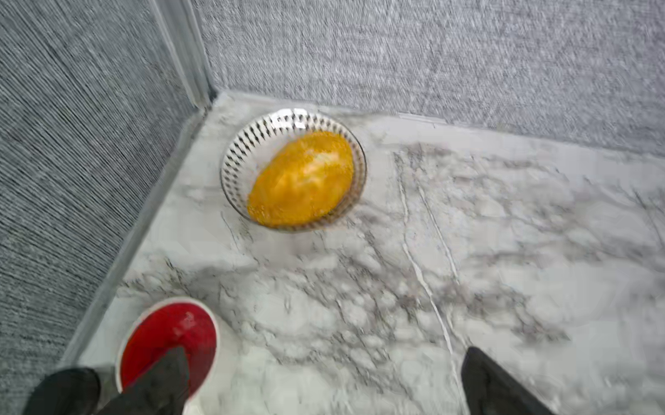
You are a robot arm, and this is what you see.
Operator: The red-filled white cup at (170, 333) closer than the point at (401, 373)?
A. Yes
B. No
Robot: A. Yes
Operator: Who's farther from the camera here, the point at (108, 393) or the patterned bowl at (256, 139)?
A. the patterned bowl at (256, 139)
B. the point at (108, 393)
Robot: A. the patterned bowl at (256, 139)
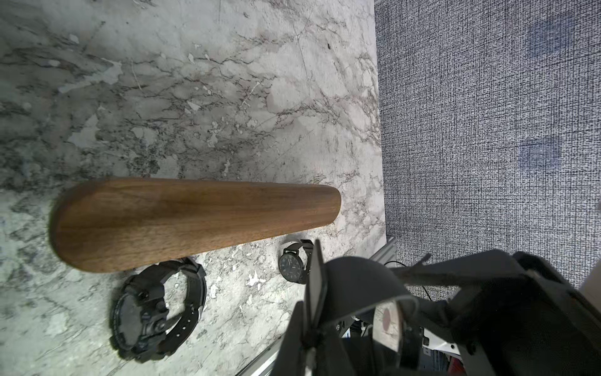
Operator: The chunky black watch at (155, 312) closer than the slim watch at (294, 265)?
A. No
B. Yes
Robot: B. Yes
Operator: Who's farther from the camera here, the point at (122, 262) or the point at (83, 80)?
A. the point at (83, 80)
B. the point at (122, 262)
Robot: A. the point at (83, 80)
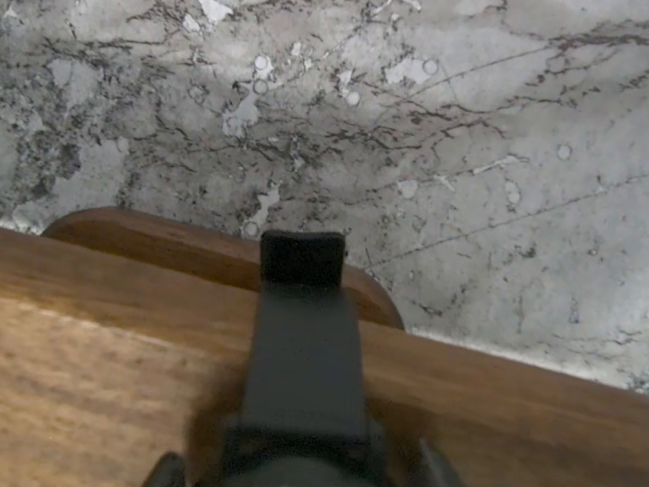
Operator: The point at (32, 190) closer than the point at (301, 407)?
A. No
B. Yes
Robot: A. No
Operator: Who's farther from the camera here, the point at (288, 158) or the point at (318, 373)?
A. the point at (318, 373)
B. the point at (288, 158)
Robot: B. the point at (288, 158)
